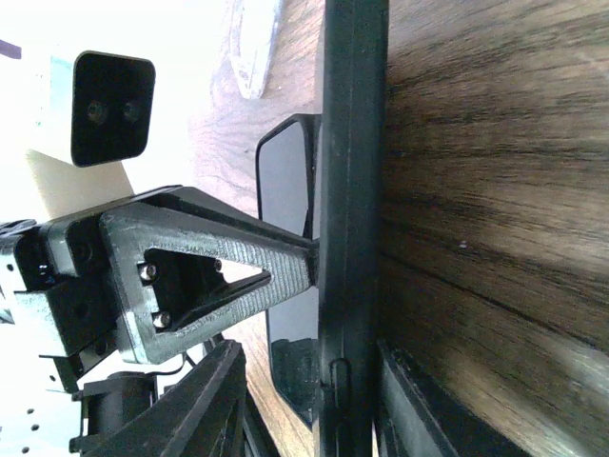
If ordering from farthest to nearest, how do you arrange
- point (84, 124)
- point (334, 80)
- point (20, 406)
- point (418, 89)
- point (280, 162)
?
point (20, 406), point (280, 162), point (84, 124), point (418, 89), point (334, 80)

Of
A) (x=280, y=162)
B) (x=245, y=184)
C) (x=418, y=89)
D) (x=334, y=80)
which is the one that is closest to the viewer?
(x=334, y=80)

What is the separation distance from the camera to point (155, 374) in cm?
43.8

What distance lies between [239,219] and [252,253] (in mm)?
24

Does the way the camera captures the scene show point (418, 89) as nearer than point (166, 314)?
Yes

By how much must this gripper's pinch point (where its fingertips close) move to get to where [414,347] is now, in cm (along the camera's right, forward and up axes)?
(3.6, 2.8, -0.5)

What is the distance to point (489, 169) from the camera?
0.303ft

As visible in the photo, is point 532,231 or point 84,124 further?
point 84,124

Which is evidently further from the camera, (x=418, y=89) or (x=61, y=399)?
(x=61, y=399)

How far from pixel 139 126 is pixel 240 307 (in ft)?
0.30

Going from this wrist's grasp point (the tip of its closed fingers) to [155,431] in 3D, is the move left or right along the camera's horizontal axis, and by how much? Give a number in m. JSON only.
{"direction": "left", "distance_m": 0.024}

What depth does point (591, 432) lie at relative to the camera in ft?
0.24

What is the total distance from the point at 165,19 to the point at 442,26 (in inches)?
25.83

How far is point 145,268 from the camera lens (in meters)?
0.15

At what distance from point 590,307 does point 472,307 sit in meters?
0.03

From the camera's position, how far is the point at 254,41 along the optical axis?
0.26 m

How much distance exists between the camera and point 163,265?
0.501ft

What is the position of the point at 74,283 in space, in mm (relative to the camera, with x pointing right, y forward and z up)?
(-85, 136, -20)

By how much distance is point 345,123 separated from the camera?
72 mm

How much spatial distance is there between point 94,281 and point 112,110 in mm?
69

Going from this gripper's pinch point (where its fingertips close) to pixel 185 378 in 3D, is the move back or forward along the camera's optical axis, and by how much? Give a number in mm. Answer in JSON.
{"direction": "back", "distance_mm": 23}

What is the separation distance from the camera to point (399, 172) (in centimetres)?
12.5

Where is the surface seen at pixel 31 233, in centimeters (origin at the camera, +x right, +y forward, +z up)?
(-9.5, 12.9, -0.2)

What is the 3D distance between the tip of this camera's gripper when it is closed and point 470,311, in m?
0.05

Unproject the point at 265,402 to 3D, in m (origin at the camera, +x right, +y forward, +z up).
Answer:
(-0.029, 0.289, -0.136)

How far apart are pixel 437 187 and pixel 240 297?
0.277 feet

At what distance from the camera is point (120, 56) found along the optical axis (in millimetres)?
144
